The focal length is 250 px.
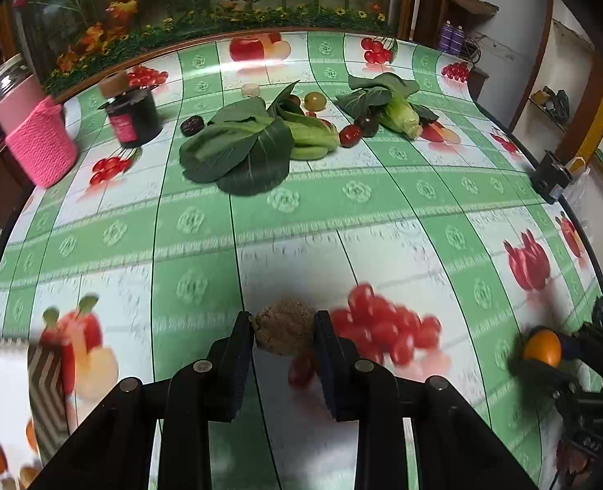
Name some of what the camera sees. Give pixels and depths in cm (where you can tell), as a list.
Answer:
- pink knitted jar sleeve (42, 145)
- black box (549, 178)
- white patterned bag (5, 410)
- dark dried fruit (192, 125): 21.9 cm
- dark jar (134, 115): 19.2 cm
- green grape (315, 100): 25.1 cm

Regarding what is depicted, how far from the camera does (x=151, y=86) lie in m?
0.277

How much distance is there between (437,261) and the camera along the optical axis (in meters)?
0.159

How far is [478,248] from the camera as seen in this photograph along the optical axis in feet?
0.557

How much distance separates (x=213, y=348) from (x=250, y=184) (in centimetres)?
12.7

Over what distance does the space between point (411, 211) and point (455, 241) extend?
0.043 meters

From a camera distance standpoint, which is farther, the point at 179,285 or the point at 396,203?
the point at 396,203

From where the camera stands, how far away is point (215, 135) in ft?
0.609

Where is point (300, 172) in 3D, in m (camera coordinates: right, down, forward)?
(-0.001, -0.059, 0.198)

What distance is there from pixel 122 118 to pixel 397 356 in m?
0.313

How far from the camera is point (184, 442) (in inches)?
1.65

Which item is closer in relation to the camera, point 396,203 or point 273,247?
point 273,247

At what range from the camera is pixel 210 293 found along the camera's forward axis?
0.138 m

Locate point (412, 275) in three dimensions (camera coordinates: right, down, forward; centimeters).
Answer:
(7.3, 1.9, 15.2)

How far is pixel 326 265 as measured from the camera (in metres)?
0.153

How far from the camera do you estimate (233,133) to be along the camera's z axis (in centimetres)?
18.3

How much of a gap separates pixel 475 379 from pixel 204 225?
8.29 inches

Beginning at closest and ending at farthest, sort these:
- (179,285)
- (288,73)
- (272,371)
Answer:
(272,371)
(179,285)
(288,73)
